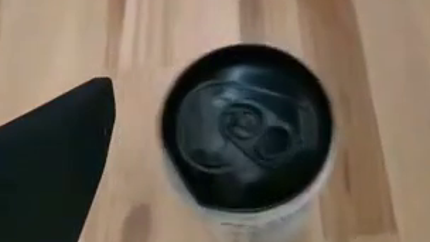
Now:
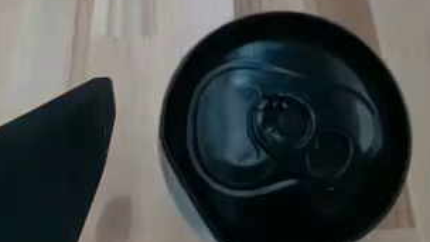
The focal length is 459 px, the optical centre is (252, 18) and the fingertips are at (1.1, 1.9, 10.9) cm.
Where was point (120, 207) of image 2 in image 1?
[140, 213]
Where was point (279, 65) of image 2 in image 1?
[243, 82]
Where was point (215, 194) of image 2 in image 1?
[195, 171]
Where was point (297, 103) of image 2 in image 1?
[254, 108]
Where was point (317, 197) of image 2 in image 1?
[266, 172]
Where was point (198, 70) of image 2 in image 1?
[186, 86]
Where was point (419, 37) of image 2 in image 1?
[405, 66]
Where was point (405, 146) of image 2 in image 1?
[328, 135]
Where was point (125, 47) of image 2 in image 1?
[146, 76]
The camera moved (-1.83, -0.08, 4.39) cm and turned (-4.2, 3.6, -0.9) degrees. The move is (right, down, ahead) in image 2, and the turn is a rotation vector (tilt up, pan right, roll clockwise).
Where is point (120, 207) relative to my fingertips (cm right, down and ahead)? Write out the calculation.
In image 1: (140, 213)
Lens distortion: small
Without the rotation = (140, 213) rotated by (4.2, -3.6, 0.9) degrees = (110, 175)
Shift in y = 175 - 207 = -32 px
Pixels from centre = 175 - 18 = 157 px
Depth = (focal length · move down - pixels from centre · move ahead) / shift = (459 · (-0.08) - 157 · 4.39) / (-32) = (-36.72 - 689.23) / (-32) = -725.95 / (-32) = 22.7 cm
Right of the camera = (x - centre x) · depth / focal length = (120 - 252) · 22.7 / 459 = -6.5 cm
Down from the camera = (y - centre y) · depth / focal length = (207 - 18) · 22.7 / 459 = 9.3 cm
Offset = (right, down, depth) - fingertips = (-6.5, 9.3, 22.7) - (1.1, 1.9, 10.9) = (-7.6, 7.4, 11.8) cm
Between the fingers? no
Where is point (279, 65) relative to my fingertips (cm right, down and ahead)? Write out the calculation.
In image 1: (243, 82)
Lens distortion: small
Without the rotation = (243, 82) rotated by (4.2, -3.6, 0.9) degrees = (214, 48)
Shift in x = 214 - 279 = -65 px
Pixels from centre = 214 - 252 = -38 px
Depth = (focal length · move right - pixels from centre · move ahead) / shift = (459 · (-1.83) - (-38) · 4.39) / (-65) = (-839.97 - (-166.82)) / (-65) = -673.15 / (-65) = 10.4 cm
Right of the camera = (x - centre x) · depth / focal length = (279 - 252) · 10.4 / 459 = 0.6 cm
Down from the camera = (y - centre y) · depth / focal length = (65 - 18) · 10.4 / 459 = 1.1 cm
Offset = (right, down, depth) - fingertips = (0.6, 1.1, 10.4) - (1.1, 1.9, 10.9) = (-0.5, -0.8, -0.5) cm
Between the fingers? yes
